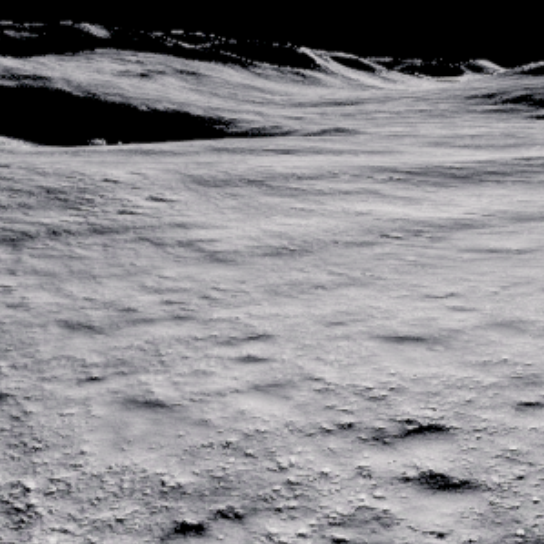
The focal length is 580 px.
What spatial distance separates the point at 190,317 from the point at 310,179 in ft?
74.7

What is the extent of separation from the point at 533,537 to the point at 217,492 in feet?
9.05

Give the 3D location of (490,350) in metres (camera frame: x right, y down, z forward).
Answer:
(3.15, 1.15, 8.23)

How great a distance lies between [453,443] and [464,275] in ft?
25.9

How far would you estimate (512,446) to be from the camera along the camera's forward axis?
5.53 meters

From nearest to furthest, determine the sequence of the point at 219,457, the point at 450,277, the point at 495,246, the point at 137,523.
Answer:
1. the point at 137,523
2. the point at 219,457
3. the point at 450,277
4. the point at 495,246

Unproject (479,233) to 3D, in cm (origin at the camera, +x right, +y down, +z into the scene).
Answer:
(647, -107, 1849)

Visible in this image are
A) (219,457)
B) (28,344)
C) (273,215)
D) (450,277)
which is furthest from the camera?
(273,215)

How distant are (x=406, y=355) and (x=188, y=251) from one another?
10.1 metres

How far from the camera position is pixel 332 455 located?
5.67 m

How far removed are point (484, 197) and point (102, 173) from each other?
19.7 m

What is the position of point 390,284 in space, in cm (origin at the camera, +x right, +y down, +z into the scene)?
(257, 34, 1273)

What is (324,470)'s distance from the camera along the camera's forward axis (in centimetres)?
541

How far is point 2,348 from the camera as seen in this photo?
33.2 ft

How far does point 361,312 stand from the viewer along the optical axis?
35.2ft

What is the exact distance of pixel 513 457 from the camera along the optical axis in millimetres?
5325

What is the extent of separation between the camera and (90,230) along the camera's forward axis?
2054 centimetres

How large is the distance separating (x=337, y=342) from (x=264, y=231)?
1118 cm

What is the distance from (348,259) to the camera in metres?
15.6

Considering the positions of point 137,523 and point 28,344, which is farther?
point 28,344

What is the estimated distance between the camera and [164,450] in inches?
240

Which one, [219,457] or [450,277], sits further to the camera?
[450,277]
